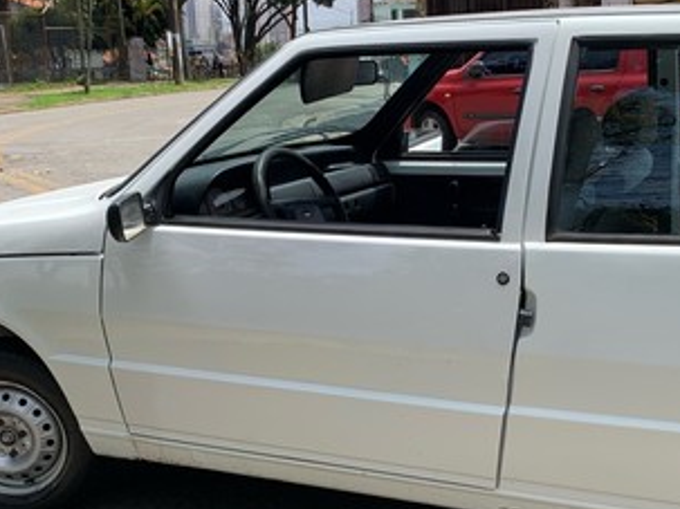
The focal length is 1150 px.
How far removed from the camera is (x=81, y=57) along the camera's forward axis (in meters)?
44.4

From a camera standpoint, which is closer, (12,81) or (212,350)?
(212,350)

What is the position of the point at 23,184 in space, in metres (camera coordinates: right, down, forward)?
(-3.54, -0.76, 13.59)

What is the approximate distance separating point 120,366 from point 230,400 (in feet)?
1.45

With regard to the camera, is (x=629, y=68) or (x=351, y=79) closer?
(x=629, y=68)

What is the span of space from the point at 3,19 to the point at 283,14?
2671 centimetres

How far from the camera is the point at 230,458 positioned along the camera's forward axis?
398 cm

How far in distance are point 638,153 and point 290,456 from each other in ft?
4.93

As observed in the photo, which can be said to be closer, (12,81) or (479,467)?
(479,467)

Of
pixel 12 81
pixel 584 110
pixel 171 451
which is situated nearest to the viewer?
pixel 584 110

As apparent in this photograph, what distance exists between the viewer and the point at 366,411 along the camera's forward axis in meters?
3.62

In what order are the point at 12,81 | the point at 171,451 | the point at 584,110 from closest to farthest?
the point at 584,110, the point at 171,451, the point at 12,81

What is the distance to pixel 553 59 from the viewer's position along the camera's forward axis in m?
3.42

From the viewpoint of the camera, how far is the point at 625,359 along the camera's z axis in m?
3.17

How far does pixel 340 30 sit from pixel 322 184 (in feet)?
2.22

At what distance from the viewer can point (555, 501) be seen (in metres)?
3.37

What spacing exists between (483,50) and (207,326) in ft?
4.14

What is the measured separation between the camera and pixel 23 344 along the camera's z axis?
14.5 ft

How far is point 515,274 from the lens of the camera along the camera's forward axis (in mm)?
3311

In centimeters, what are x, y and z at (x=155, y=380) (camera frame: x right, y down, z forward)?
(-63, 43, 402)

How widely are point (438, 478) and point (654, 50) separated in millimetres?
1450

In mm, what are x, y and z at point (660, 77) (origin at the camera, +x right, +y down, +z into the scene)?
(955, -529, 3418)

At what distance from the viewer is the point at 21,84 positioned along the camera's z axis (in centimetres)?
4376
